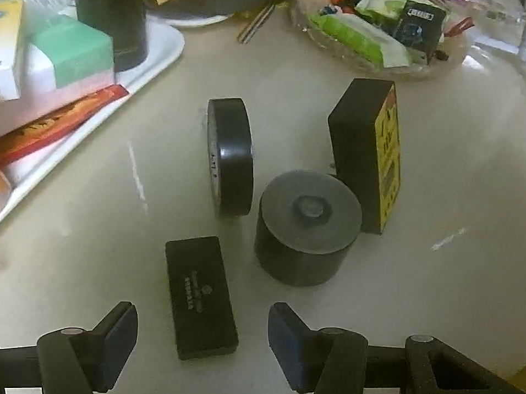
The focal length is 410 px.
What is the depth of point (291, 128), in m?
0.324
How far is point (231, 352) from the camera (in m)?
0.211
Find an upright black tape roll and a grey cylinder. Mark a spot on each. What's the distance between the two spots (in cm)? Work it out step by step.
Upright black tape roll: pixel (230, 157), depth ~ 21.6 cm
Grey cylinder: pixel (307, 227), depth ~ 21.6 cm
Gap across the image ~ 5.6 cm
Depth gap = 21.6 - 21.6 = 0.0 cm
Total distance = sqrt(gap across the image**2 + depth gap**2) = sqrt(5.6**2 + 0.0**2) = 5.6 cm
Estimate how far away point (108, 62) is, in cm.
31.7
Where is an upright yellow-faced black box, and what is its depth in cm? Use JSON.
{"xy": [367, 155], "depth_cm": 21.1}
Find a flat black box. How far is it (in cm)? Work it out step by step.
Position in the image: (202, 296)
Opposite edges: (170, 302), (229, 293)
Size in the image = sqrt((229 - 170)**2 + (302 - 293)**2) = 60 px
Real size ~ 3.2 cm
Depth = focal length * real size / size in the image = 410 * 3.2 / 60 = 21.9 cm
